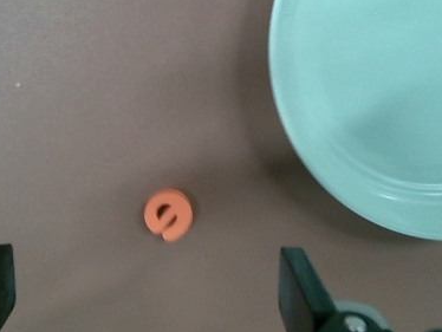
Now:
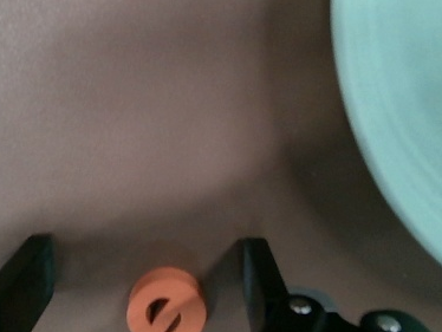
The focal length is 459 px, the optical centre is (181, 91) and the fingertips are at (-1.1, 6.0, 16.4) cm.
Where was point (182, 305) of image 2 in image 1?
[178, 210]
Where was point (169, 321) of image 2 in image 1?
[169, 219]
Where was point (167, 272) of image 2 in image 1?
[171, 190]
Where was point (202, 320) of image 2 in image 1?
[189, 220]
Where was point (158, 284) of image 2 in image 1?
[165, 195]
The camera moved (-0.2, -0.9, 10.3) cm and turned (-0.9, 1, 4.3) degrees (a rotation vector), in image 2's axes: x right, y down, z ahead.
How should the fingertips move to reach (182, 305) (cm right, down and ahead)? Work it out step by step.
Same point in image 1: (178, 210)
Lens distortion: small
Corrected for the turn = (178, 210) rotated by (0.9, -1, -4.3) degrees = (179, 203)
Disparity in y = 203 − 305 = -102 px
Pixels from centre = 203 − 91 = 112 px
Depth = (focal length × move down − pixels from centre × move ahead) / disparity = (459 × (-0.9) − 112 × 10.3) / (-102) = (-413.1 − 1153.6) / (-102) = -1566.7 / (-102) = 15.4 cm
Right of the camera = (x − centre x) × depth / focal length = (182 − 181) × 15.4 / 459 = 0.0 cm
Down from the camera = (y − centre y) × depth / focal length = (305 − 91) × 15.4 / 459 = 7.2 cm
Offset = (right, down, depth) − fingertips = (0.0, 7.2, 15.4) − (-1.1, 6.0, 16.4) = (1.1, 1.2, -1.0) cm
Between the fingers? maybe
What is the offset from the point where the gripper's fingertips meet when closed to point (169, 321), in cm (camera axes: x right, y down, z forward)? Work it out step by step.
Same point in image 1: (169, 219)
Lens distortion: small
Corrected for the turn = (169, 219) rotated by (0.9, -1, -4.3) degrees = (170, 212)
Disparity in y = 212 − 321 = -109 px
Pixels from centre = 212 − 91 = 121 px
Depth = (focal length × move down − pixels from centre × move ahead) / disparity = (459 × (-0.9) − 121 × 10.3) / (-109) = (-413.1 − 1246.3) / (-109) = -1659.4 / (-109) = 15.2 cm
Right of the camera = (x − centre x) × depth / focal length = (169 − 181) × 15.2 / 459 = -0.4 cm
Down from the camera = (y − centre y) × depth / focal length = (321 − 91) × 15.2 / 459 = 7.6 cm
Offset = (right, down, depth) − fingertips = (-0.4, 7.6, 15.2) − (-1.1, 6.0, 16.4) = (0.7, 1.6, -1.2) cm
Between the fingers? maybe
